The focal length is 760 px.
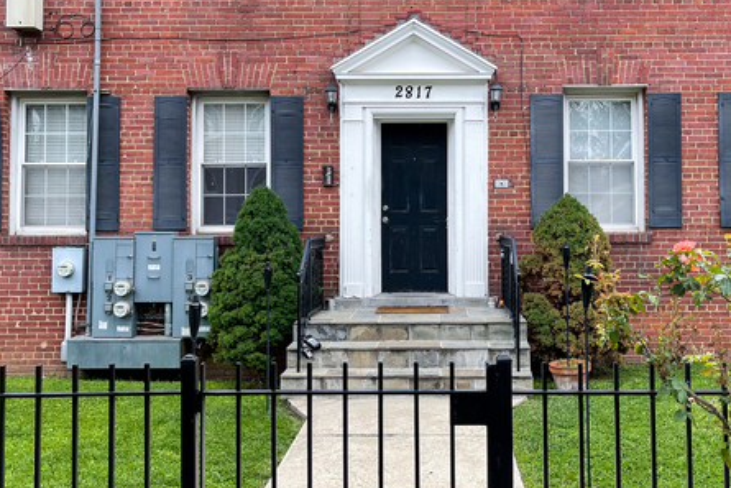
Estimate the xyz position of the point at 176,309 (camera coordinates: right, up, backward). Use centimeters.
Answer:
(-214, -74, -882)

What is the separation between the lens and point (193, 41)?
29.9 ft

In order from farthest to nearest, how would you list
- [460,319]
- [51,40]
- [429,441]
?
[51,40]
[460,319]
[429,441]

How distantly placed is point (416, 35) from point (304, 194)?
2.30 metres

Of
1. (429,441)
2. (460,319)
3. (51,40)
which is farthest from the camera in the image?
(51,40)

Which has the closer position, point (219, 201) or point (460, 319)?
point (460, 319)

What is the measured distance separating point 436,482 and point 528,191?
4.74 metres

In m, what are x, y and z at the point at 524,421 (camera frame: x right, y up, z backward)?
(1.31, -1.45, -6.21)

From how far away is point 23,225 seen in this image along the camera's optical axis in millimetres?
9474

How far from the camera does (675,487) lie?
15.6 ft

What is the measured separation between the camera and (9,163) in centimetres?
930

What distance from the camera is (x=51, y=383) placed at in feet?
27.7

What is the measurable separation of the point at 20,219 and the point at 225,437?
495 cm

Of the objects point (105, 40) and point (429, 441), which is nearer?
point (429, 441)

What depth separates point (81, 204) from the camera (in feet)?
30.8

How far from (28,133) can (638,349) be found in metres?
8.37

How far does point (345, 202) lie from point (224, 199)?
1547mm

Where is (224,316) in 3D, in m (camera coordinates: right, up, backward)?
(-1.45, -0.74, -7.97)

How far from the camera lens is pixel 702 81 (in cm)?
874

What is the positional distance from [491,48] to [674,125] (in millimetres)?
2356

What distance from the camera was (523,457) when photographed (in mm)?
5368

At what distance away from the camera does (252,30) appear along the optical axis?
358 inches
